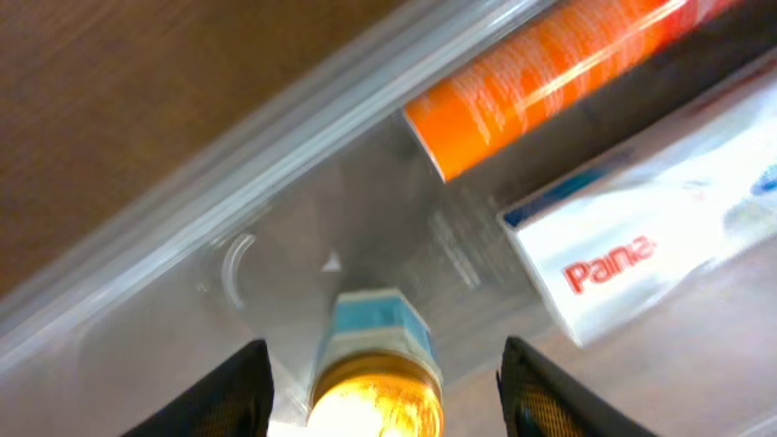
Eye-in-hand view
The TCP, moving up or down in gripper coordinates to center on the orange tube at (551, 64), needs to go 0.062m up.
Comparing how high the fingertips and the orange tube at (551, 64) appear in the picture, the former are lower.
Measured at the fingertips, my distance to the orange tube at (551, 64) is 0.095m.
